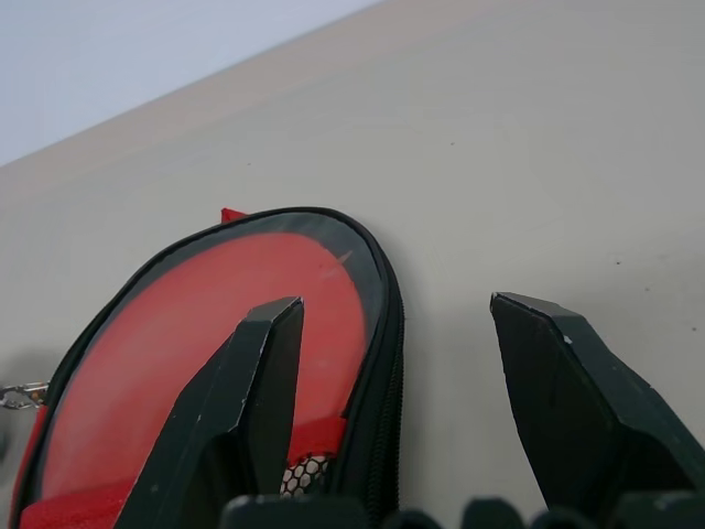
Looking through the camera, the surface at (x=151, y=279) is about 24.9 cm away.
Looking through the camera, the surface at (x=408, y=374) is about 15.7 cm away.
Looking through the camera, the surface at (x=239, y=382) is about 6.5 cm away.
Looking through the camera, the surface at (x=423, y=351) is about 16.2 cm away.
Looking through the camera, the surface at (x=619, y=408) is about 6.1 cm away.
